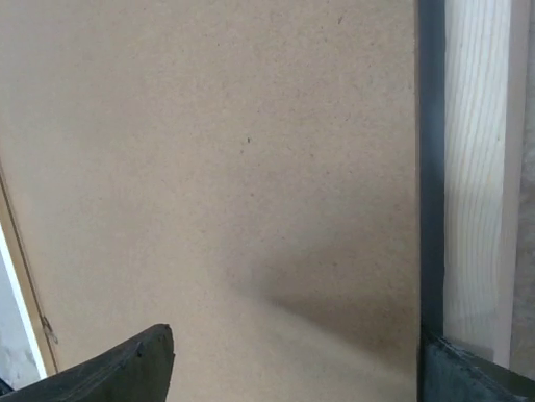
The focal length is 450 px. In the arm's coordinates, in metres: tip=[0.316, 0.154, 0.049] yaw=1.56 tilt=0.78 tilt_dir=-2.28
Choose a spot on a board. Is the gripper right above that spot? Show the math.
Board: at (208, 156)
Going straight down, the gripper lands at: (335, 305)
Error right in the image ≈ -0.064 m
Error up in the image ≈ 0.050 m
Image right, in the arm's axes = (cos(yaw), sin(yaw)) = (cos(1.56), sin(1.56)) = (0.011, 1.000)
Image up, in the arm's axes = (-sin(yaw), cos(yaw)) = (-1.000, 0.011)
Move = error right × image right + error up × image up = -0.064 × (0.011, 1.000) + 0.050 × (-1.000, 0.011) = (-0.051, -0.063) m
Goal = tip + move = (0.316, 0.154) + (-0.051, -0.063) = (0.265, 0.091) m
Length of the move = √((-0.051)² + (-0.063)²) = 0.081 m
Lined up (within 0.02 m)? 0.081 ≥ 0.02, so no
